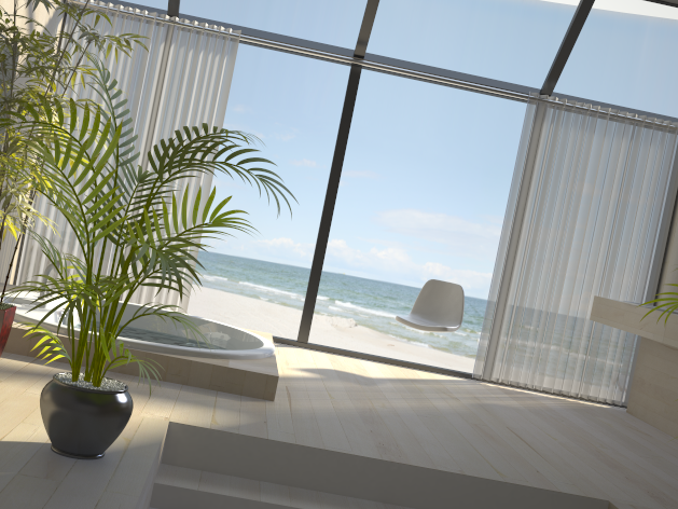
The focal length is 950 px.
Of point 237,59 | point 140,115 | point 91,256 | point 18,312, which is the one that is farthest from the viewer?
point 237,59

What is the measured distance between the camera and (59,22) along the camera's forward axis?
21.3ft

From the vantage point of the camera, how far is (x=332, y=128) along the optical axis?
17.1 metres

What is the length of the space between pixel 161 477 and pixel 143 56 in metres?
3.75

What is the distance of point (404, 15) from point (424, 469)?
14147 mm

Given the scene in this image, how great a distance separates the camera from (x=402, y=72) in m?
6.69

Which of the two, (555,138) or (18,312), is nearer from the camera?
(18,312)

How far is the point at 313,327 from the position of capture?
17.2 metres

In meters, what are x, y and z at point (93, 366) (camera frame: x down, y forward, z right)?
(0.37, 3.11, -0.81)

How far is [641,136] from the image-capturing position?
270 inches

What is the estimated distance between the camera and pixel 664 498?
4234 millimetres

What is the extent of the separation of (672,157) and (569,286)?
117cm

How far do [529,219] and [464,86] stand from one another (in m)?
1.06

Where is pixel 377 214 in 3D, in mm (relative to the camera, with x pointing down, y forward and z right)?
(-726, 17143, 693)

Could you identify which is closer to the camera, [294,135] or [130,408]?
[130,408]

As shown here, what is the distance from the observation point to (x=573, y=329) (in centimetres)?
688

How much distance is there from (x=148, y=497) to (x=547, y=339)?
421 cm

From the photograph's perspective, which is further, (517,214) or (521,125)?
(521,125)

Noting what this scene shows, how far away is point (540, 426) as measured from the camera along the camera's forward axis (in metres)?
5.50

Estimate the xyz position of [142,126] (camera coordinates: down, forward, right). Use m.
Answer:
(-0.88, 6.54, -1.35)

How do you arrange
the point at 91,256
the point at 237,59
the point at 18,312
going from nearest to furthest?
the point at 91,256, the point at 18,312, the point at 237,59

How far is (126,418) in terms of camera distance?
307 centimetres

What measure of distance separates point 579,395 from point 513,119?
10.7 meters
